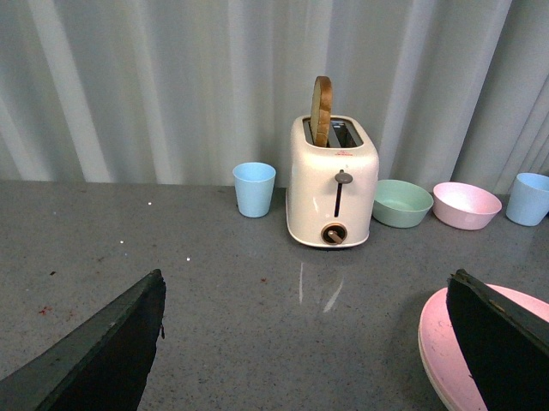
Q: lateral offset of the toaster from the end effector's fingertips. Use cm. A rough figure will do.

right by 7cm

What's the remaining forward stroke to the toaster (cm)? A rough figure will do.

36cm

